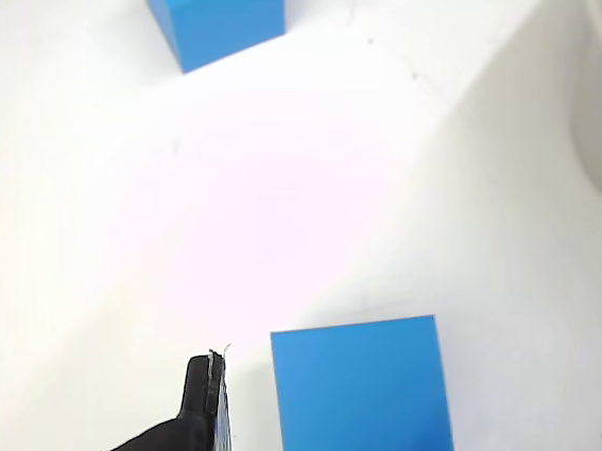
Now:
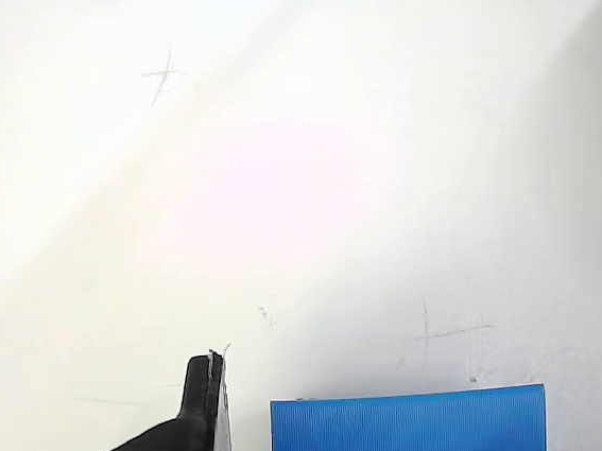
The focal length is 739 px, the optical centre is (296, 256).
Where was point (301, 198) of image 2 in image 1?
[265, 236]
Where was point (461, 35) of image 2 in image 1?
[367, 118]
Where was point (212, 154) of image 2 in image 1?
[205, 211]
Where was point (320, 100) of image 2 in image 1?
[274, 170]
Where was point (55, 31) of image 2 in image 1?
[86, 130]
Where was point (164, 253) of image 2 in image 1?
[178, 277]
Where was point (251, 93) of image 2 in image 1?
[227, 169]
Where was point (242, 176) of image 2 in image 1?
[226, 224]
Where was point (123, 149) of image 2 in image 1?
[144, 210]
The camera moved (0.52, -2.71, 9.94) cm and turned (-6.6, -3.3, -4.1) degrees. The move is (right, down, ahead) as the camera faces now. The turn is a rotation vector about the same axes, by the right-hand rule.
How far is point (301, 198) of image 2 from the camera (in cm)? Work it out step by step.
In image 1: (265, 236)
Lens distortion: small
Corrected for the turn = (265, 236) rotated by (6.6, 3.3, 4.1) degrees = (312, 150)
Shift in y = 150 - 198 = -48 px
Pixels from centre = 150 - 256 = -106 px
Depth = (focal length × move down - pixels from centre × move ahead) / shift = (739 × (-2.71) - (-106) × 9.94) / (-48) = (-2002.69 - (-1053.64)) / (-48) = -949.05 / (-48) = 19.8 cm
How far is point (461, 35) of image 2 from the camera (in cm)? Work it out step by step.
In image 1: (367, 118)
Lens distortion: too large to triangulate
Depth by eye ≈ 20.1 cm
